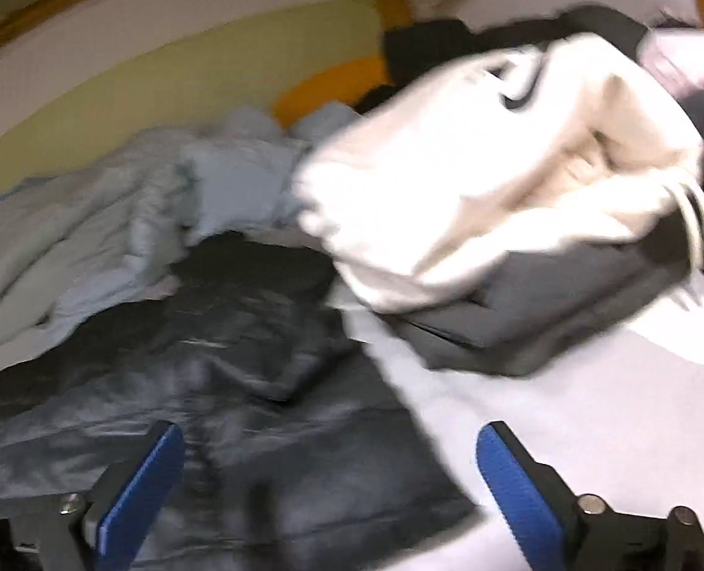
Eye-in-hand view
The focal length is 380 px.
how far away is the spot at column 31, row 320 from the camera in this shot
53.1 cm

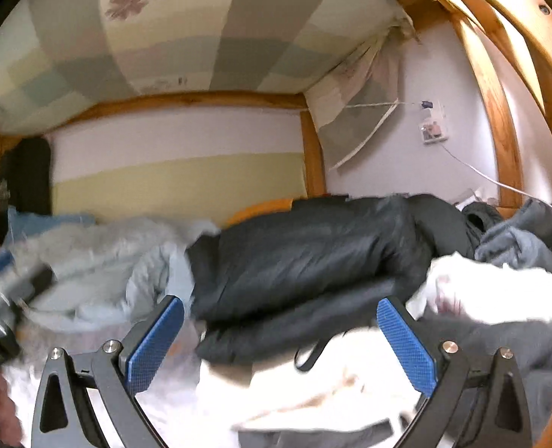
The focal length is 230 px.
how far away is the spot at column 305, row 405 from the camera in this shot
18.8 cm

